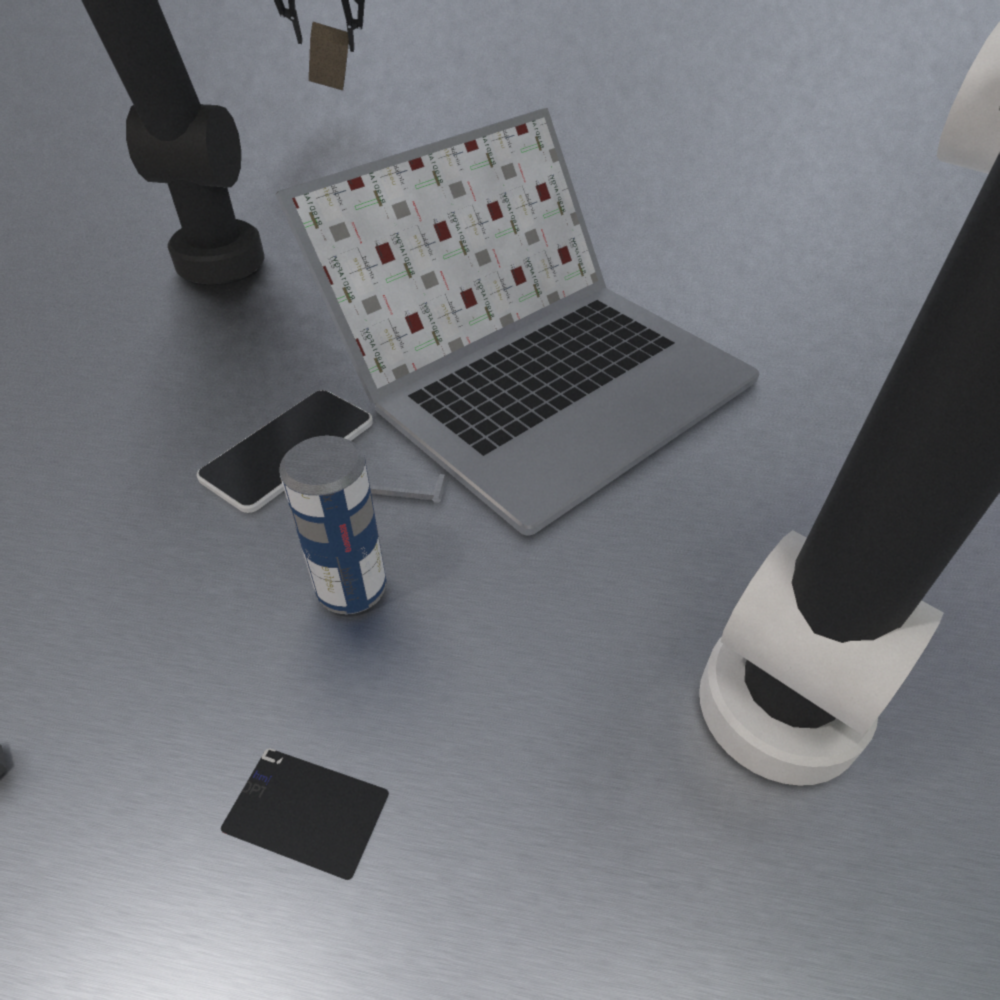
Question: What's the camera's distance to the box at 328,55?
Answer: 114.2 centimetres.

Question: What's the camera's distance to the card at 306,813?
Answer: 43.1 centimetres.

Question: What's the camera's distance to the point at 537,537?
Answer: 58.3 centimetres.

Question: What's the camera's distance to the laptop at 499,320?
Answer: 75.2 centimetres.

